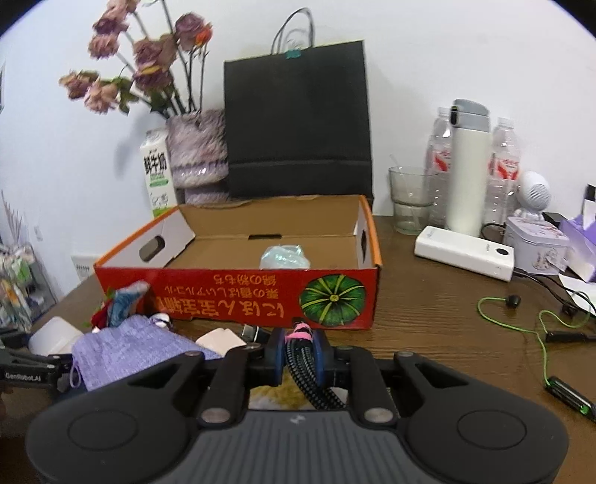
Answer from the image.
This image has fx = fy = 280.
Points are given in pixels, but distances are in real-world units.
### Quick check: how far is the spot at pixel [320, 143] from the spot at pixel [274, 273]?
0.280 meters.

### camera to the spot at pixel [501, 285] distance pls
0.295 meters.

### Range to the spot at pixel [320, 143]?
0.416 meters.

### In terms of depth, which comes first from the camera: the spot at pixel [522, 314] or the spot at pixel [398, 242]?
The spot at pixel [522, 314].

### How far back from the lens is the spot at pixel [126, 326]?
0.222 meters.

### What depth would a depth sensor at the camera report for the spot at pixel [172, 368]?
0.078 meters.

### depth of the spot at pixel [274, 273]
0.234 meters.

